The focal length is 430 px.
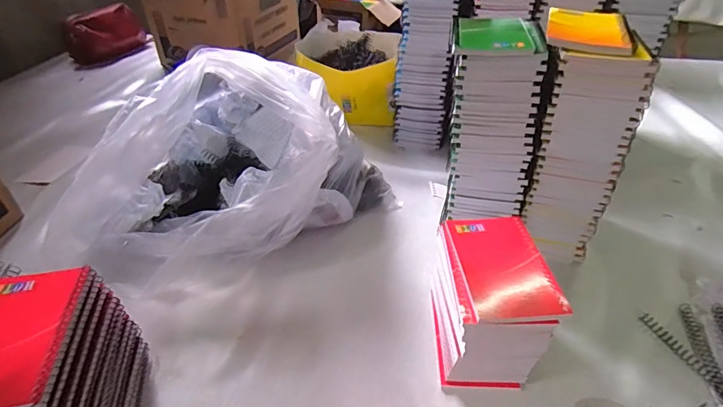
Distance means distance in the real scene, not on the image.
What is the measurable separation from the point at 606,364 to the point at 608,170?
21.4cm

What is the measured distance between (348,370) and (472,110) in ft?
1.048

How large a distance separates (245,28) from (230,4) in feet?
0.235

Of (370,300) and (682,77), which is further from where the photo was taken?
(682,77)

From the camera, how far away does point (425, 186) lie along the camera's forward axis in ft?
2.394

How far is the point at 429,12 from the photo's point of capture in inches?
27.70

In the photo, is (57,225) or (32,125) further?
(32,125)

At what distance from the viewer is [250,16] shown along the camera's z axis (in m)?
1.050

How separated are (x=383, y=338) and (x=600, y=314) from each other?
0.893ft

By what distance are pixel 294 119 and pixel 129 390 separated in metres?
0.339

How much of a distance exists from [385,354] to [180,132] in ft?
1.344

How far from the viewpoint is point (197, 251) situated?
52.5cm

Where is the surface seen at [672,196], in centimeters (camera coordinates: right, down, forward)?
(49.8, -1.0, 69.0)

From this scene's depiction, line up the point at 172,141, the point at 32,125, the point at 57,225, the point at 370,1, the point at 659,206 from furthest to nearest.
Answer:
1. the point at 370,1
2. the point at 32,125
3. the point at 659,206
4. the point at 172,141
5. the point at 57,225

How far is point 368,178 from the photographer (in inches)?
27.90

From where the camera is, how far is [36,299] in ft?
1.176

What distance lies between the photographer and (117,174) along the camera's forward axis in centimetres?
56.0

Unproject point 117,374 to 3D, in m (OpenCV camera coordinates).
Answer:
(-0.223, 0.156, 0.394)

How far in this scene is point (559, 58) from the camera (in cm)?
44.4

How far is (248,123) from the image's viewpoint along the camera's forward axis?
619 millimetres

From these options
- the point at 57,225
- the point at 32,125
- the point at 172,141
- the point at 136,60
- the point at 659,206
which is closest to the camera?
the point at 57,225

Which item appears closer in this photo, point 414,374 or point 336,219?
point 414,374

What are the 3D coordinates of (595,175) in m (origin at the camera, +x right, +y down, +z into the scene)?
(0.273, -0.033, 0.503)
